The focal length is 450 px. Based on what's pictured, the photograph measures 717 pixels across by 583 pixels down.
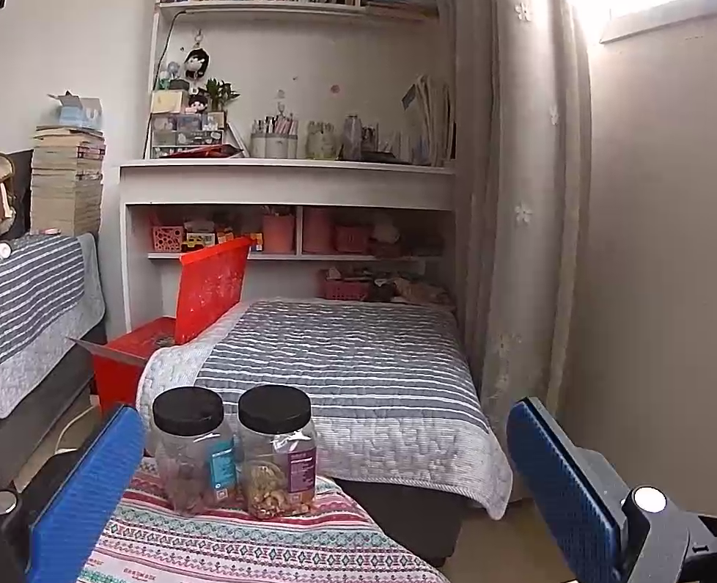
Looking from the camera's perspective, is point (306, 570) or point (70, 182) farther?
point (70, 182)

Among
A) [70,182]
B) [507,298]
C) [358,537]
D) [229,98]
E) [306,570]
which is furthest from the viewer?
[229,98]

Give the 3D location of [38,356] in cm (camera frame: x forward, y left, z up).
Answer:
(92.3, 79.9, -16.9)

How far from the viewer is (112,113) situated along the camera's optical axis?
1.28 metres

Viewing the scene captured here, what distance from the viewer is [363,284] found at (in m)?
1.44

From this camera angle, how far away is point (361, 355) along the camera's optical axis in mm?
819

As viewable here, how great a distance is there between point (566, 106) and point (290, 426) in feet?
2.36

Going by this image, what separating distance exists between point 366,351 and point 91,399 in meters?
0.97

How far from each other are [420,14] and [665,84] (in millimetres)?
883

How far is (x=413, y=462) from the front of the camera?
653mm

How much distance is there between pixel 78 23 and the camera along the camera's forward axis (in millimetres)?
1164

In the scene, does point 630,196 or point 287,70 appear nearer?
point 630,196

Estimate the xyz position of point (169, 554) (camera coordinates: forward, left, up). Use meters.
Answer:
(0.455, 0.226, -0.327)

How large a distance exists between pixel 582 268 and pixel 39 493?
35.37 inches

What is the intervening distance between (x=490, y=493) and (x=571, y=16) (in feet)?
2.80

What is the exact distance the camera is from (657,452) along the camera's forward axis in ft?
2.30

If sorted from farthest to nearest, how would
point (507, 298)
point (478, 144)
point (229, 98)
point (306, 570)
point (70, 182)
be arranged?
point (229, 98) > point (70, 182) > point (478, 144) > point (507, 298) > point (306, 570)

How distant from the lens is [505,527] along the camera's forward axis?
87.7 centimetres

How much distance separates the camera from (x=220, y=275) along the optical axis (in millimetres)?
1034

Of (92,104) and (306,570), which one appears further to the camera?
(92,104)

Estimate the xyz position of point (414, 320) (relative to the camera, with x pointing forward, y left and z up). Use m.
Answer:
(1.053, -0.131, -0.067)

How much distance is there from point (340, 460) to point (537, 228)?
519 mm

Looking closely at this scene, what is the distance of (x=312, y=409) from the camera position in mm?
667
